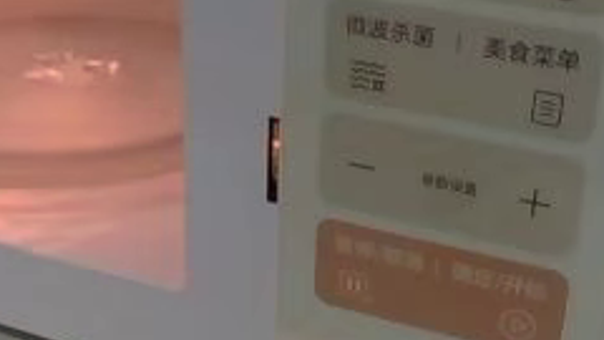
Query: Figure out the length of the orange rectangular key. No need to be exact.
Result: about 2 inches
Query: Camera-to-orange rectangular key range? No need to be exact.
Result: about 9 inches
